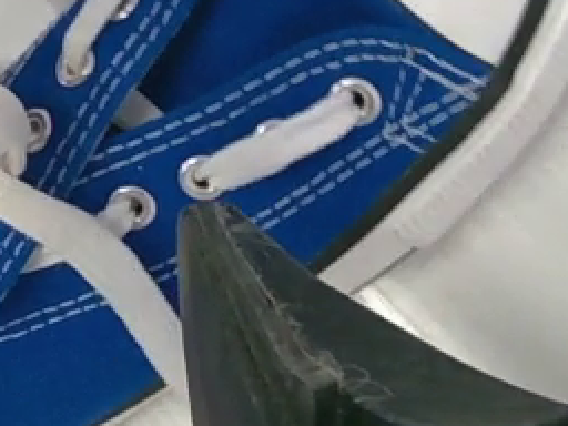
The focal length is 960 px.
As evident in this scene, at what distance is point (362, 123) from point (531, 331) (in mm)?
61

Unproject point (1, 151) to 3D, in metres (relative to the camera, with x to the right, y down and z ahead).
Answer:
(-0.055, -0.012, 0.181)

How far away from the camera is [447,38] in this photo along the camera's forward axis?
182mm

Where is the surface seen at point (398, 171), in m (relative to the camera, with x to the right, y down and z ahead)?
(0.021, -0.008, 0.195)

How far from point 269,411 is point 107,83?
0.393 feet

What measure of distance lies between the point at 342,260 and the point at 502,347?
0.039m

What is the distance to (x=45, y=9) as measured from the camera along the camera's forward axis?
9.85 inches

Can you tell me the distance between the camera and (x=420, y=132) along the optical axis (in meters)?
0.190

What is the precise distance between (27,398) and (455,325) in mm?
95

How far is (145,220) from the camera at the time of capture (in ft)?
0.643

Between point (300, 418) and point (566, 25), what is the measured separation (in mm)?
127

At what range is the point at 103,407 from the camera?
219mm

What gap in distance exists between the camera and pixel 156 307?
0.196 metres

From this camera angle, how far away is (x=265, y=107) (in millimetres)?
189

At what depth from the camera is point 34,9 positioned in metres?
0.251

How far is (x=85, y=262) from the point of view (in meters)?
0.189

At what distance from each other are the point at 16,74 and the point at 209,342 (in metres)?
0.108

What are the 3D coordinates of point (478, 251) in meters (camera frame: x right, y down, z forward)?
(0.040, 0.008, 0.218)
